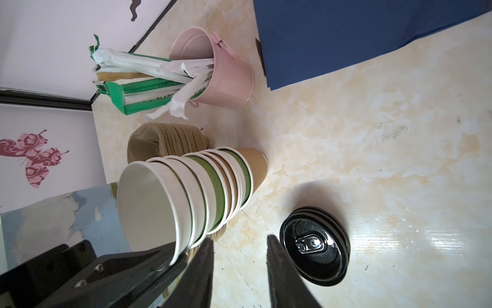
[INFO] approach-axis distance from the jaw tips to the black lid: 0.11 m
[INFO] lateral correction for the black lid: right
